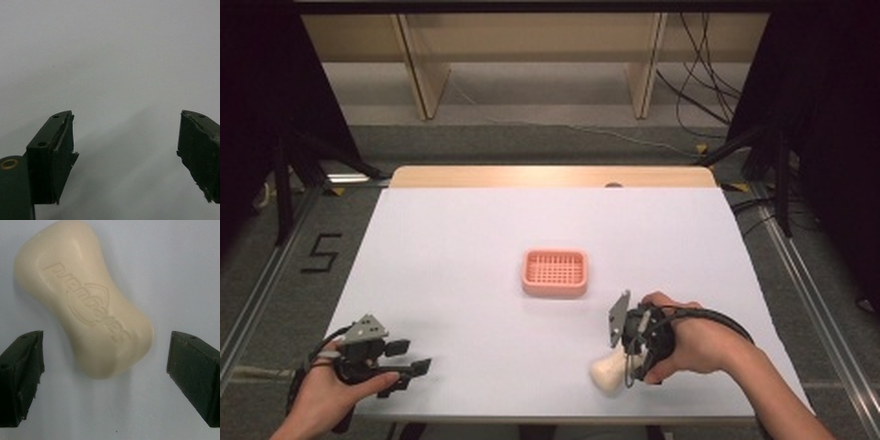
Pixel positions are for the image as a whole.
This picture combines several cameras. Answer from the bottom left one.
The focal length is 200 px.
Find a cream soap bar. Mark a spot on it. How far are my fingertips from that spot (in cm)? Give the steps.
Where the fingertips would meet: at (103, 341), depth ≈ 11.2 cm
Cream soap bar: at (83, 300), depth ≈ 10.6 cm
Forward = object depth - fingertip depth = 10.6 - 11.2 = -0.6 cm
Right of the fingertips ≈ -1.1 cm
Down from the fingertips ≈ -2.2 cm
Distance = sqrt(forward^2 + right^2 + down^2) = sqrt((-0.6)^2 + (-1.1)^2 + (-2.2)^2) = 2.5 cm
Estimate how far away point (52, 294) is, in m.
0.106
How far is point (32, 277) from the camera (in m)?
0.106
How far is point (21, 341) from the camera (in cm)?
8.8
